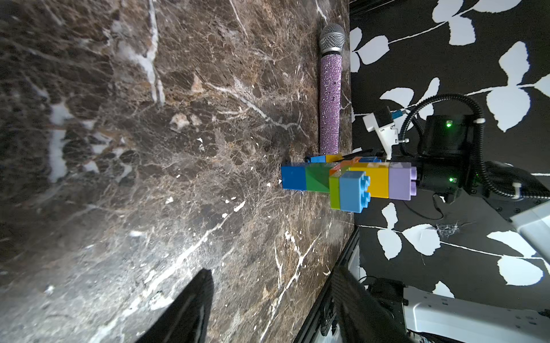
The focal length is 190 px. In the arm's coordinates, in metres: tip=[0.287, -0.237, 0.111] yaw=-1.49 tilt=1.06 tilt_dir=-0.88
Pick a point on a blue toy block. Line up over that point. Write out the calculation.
Blue toy block: pixel (348, 181)
Where the gripper would land: (168, 239)
Error right in the picture ≈ 0.114 m
Error up in the picture ≈ 0.041 m
Picture right, in the arm's axes = (cos(yaw), sin(yaw)) = (cos(-1.49), sin(-1.49)) = (0.081, -0.997)
Picture up, in the arm's axes = (-sin(yaw), cos(yaw)) = (0.997, 0.081)
Move = error right × picture right + error up × picture up = 0.114 × (0.081, -0.997) + 0.041 × (0.997, 0.081) = (0.050, -0.110) m
New position = tip + move = (0.287, -0.237) + (0.050, -0.110) = (0.337, -0.347) m
Length of the move = √(0.050² + (-0.110)²) = 0.121 m
Already lined up (within 0.02 m)? 0.121 ≥ 0.02, so no
